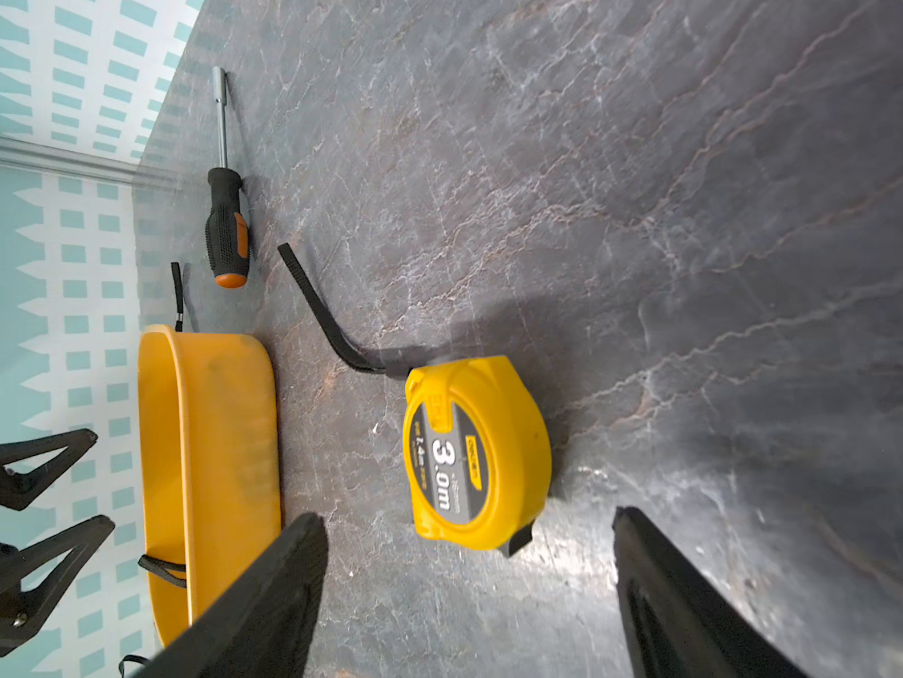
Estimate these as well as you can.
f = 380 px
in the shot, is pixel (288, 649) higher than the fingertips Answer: No.
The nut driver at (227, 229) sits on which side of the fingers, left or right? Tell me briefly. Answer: Left, no doubt.
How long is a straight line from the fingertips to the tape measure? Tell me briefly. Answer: roughly 30 mm
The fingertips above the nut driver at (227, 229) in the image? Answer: No.
